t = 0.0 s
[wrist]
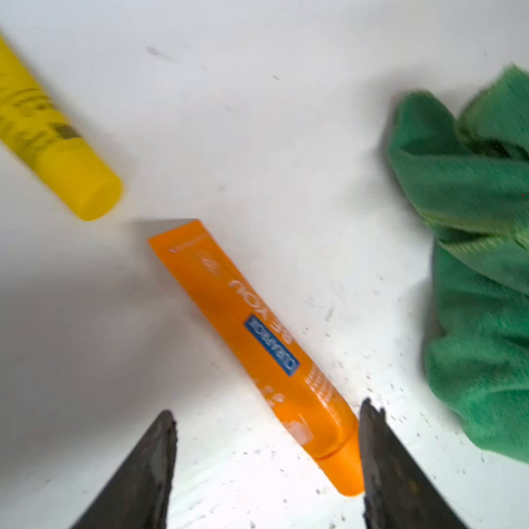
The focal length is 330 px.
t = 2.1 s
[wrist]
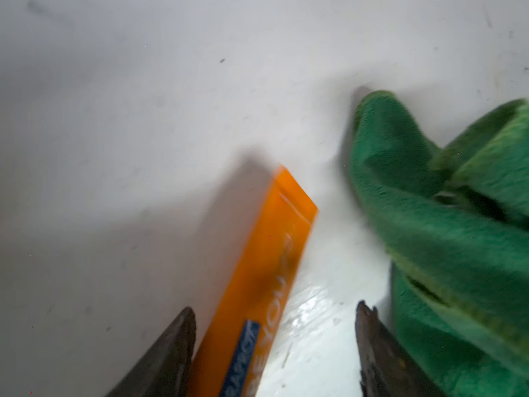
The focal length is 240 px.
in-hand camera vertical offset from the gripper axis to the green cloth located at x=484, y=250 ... 3 cm up
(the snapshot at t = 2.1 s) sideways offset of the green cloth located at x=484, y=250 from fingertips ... 8 cm to the right
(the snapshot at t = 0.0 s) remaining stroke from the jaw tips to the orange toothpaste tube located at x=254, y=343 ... 6 cm
